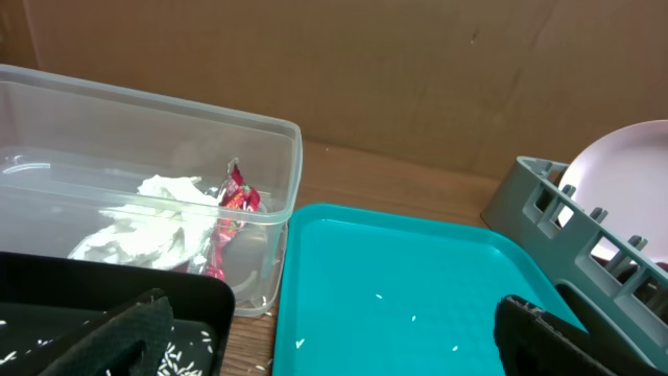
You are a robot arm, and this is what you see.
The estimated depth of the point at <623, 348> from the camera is 31.1cm.
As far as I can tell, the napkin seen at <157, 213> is 23.5cm from the camera.
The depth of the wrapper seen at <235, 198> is 35.8cm.
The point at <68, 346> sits 6.2cm from the camera.
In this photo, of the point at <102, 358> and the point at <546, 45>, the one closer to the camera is the point at <102, 358>.
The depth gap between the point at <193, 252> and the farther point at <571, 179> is 17.6cm.
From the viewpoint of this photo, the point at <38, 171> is 36.4cm away.
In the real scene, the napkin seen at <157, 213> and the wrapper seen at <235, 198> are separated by 12.4cm, point to point.
